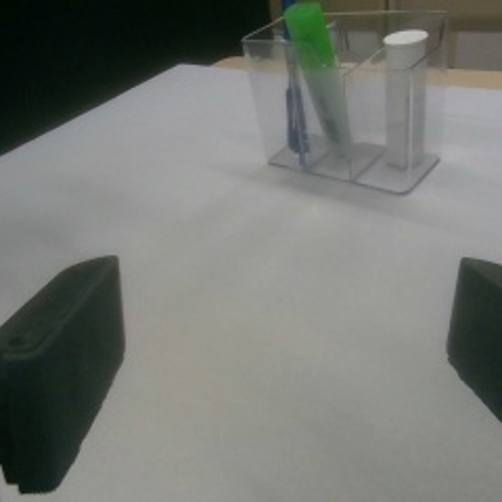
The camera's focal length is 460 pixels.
The longest measurement of the white cylindrical marker is around 3.4 inches.
Seen from the camera, the organizer lies at a depth of 11.8 inches.
A straight line from the white cylindrical marker at x=406, y=42 to the organizer at x=348, y=113 would be 2.1 inches long.
